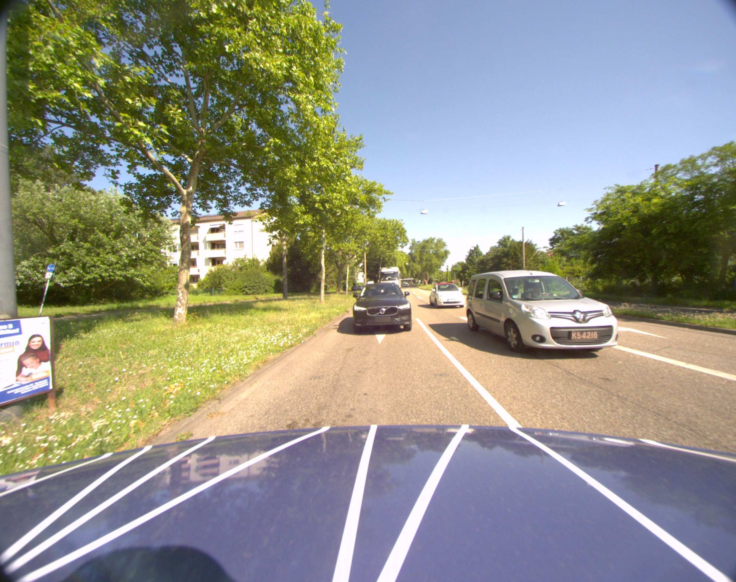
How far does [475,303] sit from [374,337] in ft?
10.7

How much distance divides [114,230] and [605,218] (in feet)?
118

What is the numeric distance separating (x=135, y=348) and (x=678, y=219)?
2839 cm

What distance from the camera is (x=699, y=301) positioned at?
592 inches

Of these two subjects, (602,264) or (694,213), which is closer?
(694,213)

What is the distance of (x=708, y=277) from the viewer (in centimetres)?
1862

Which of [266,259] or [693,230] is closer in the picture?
[693,230]

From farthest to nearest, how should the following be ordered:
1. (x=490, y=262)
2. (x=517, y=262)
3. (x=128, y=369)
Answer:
(x=490, y=262) > (x=517, y=262) > (x=128, y=369)

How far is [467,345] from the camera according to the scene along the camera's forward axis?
7016mm

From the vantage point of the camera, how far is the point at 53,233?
1826 centimetres

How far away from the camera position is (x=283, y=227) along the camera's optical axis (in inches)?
626

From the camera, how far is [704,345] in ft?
20.0

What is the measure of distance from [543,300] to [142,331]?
42.0 ft

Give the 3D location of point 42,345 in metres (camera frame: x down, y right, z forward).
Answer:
(0.63, -3.74, 3.22)

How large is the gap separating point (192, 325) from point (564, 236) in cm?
6485

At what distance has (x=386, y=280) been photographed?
3529 cm

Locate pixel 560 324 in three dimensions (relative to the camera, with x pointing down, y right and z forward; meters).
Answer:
(0.64, 3.76, 5.14)

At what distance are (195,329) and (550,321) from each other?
10.3 m

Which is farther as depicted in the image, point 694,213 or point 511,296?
point 694,213

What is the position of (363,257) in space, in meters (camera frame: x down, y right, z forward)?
(-6.50, -0.74, 53.25)

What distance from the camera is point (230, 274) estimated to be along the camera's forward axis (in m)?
33.5

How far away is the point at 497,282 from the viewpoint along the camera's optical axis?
22.5 ft

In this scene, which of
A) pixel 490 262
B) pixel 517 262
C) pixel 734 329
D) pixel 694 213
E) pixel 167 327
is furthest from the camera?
pixel 490 262
